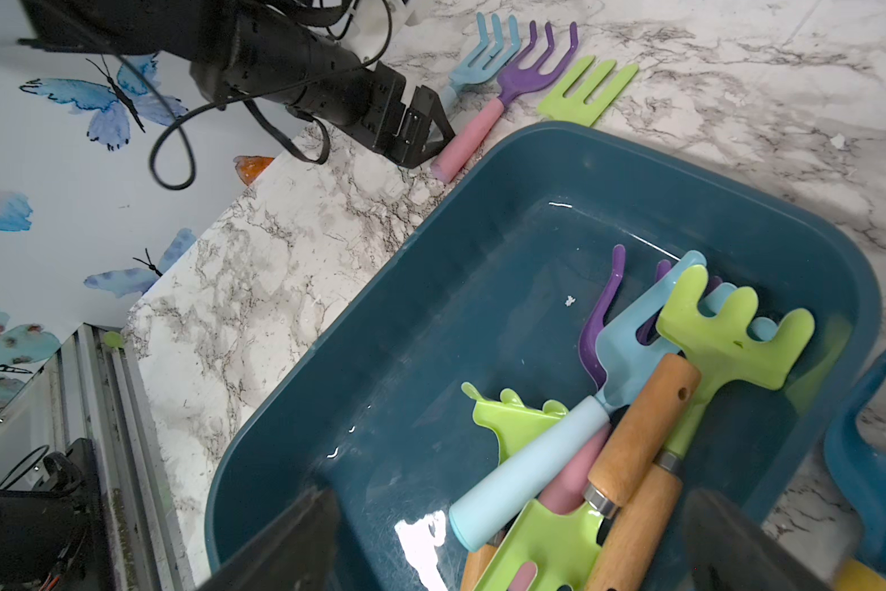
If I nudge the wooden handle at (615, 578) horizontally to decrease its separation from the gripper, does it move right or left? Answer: left
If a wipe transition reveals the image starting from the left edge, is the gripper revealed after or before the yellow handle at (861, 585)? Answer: before
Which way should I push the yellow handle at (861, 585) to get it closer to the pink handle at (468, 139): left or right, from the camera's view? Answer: left
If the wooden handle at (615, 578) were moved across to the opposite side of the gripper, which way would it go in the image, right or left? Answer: left
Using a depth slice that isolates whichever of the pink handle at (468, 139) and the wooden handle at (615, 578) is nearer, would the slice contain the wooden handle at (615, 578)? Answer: yes
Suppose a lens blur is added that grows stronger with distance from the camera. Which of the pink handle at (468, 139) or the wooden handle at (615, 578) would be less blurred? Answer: the wooden handle
